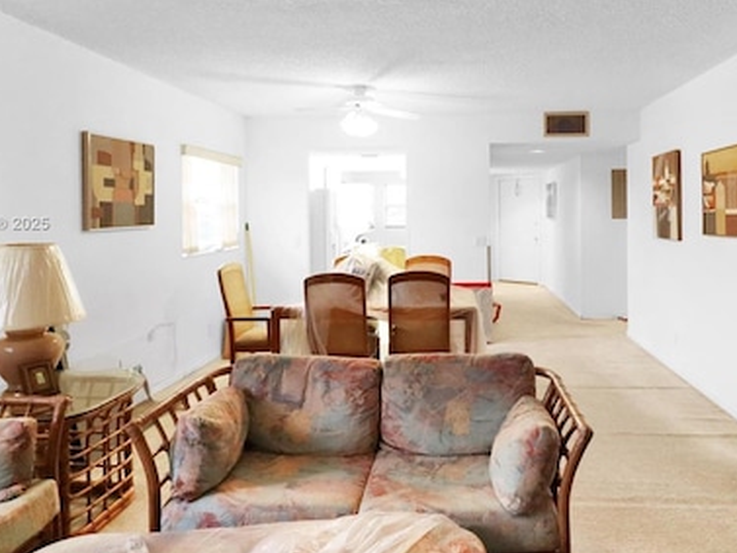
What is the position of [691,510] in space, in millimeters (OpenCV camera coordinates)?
(1502, 1083, 2834)

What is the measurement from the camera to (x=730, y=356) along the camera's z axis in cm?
403

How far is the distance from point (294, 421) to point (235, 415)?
242mm

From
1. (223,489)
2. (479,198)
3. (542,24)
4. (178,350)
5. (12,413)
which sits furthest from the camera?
(479,198)

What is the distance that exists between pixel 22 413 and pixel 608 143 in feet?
18.7

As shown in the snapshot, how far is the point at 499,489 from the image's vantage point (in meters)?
2.08

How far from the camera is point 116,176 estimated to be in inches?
169

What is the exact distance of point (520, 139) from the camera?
20.5ft

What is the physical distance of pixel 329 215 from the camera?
8.42 meters

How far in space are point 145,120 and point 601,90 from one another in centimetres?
374

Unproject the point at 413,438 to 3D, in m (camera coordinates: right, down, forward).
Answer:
(0.19, 0.64, 2.50)

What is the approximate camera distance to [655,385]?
479 centimetres

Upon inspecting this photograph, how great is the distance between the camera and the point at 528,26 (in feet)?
10.9

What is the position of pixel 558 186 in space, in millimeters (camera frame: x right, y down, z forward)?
(3085, -1466, 9658)

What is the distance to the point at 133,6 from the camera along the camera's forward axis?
315cm

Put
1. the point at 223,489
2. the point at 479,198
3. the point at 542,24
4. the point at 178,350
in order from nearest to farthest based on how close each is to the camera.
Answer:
1. the point at 223,489
2. the point at 542,24
3. the point at 178,350
4. the point at 479,198

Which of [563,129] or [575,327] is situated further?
[575,327]

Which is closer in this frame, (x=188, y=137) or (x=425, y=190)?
(x=188, y=137)

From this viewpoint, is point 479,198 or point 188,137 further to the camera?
point 479,198

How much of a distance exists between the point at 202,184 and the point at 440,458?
4198 mm

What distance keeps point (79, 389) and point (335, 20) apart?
2244 mm

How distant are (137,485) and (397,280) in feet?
5.82

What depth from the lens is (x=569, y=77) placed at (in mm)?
4599
